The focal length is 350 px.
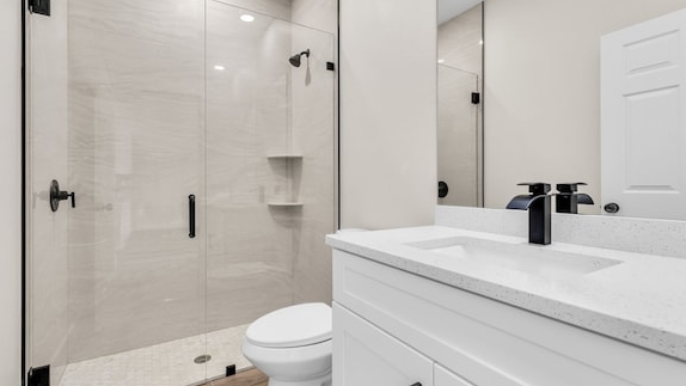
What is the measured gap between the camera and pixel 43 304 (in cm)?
145

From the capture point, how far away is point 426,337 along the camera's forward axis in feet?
2.36

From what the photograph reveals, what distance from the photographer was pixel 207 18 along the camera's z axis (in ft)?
7.02

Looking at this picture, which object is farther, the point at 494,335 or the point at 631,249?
the point at 631,249

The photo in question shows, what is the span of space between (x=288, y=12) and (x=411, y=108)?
1600 millimetres

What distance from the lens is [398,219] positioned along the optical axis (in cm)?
164

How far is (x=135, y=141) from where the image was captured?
201 centimetres

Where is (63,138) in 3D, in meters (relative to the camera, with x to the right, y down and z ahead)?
(-1.45, -0.29, 1.76)

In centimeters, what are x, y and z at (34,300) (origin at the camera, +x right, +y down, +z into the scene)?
(-122, 43, 133)

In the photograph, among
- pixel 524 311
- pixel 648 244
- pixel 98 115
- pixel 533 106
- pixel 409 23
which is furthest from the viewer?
pixel 98 115

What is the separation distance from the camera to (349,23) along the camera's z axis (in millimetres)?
2024

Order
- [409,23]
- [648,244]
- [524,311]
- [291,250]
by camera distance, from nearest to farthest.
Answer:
[524,311] < [648,244] < [409,23] < [291,250]

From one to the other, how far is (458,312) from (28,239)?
5.01ft

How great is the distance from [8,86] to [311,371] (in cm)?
146

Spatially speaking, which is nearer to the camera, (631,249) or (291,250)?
(631,249)

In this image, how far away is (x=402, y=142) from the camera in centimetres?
162

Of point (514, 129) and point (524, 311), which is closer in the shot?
point (524, 311)

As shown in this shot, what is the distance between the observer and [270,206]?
2365 mm

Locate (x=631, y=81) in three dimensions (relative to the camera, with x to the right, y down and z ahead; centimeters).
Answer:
(71, -27, 88)

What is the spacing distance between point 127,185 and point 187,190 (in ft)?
1.05

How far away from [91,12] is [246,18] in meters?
0.86

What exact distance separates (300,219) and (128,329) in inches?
47.4

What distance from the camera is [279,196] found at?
2383 millimetres
